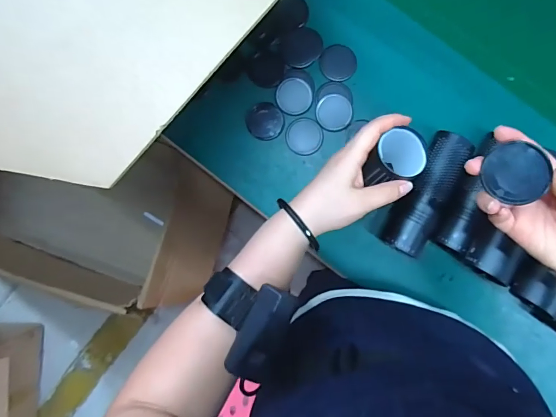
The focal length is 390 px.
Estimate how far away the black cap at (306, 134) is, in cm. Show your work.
Opposite edges: (285, 136), (323, 136)
True size ≈ 5.3 cm
Size in the image = 323 − 285 = 38 px
Depth = focal length × true size / size in the image = 390 × 5.3 / 38 = 54.4 cm
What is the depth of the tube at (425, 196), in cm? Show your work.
Opposite edges: (462, 136), (395, 249)
True size ≈ 17.3 cm
Size in the image = √((462 − 395)² + (249 − 136)²) = 131 px
Depth = focal length × true size / size in the image = 390 × 17.3 / 131 = 51.5 cm
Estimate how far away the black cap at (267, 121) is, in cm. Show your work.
Opposite edges: (245, 121), (284, 121)
True size ≈ 5.5 cm
Size in the image = 284 − 245 = 39 px
Depth = focal length × true size / size in the image = 390 × 5.5 / 39 = 55.0 cm
